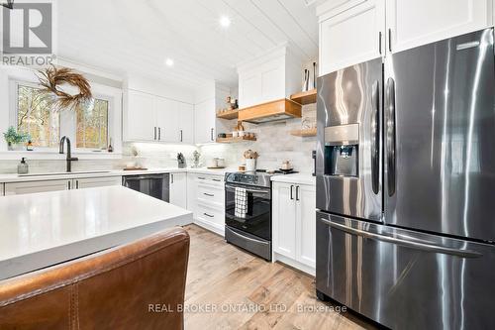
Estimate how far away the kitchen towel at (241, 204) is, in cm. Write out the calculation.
Edge pixels: (241, 187), (241, 218)
Actual size ≈ 39.2 cm
Apparent size = 218 − 187 = 31 px
Focal length ≈ 200 px
Distance from the camera = focal length × actual size ÷ apparent size = 200 × 39.2 ÷ 31 = 252.9 cm
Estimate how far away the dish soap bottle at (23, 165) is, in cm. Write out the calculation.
Edge pixels: (22, 157), (22, 174)
Actual size ≈ 20.7 cm
Apparent size = 174 − 157 = 17 px
Distance from the camera = focal length × actual size ÷ apparent size = 200 × 20.7 ÷ 17 = 243.5 cm
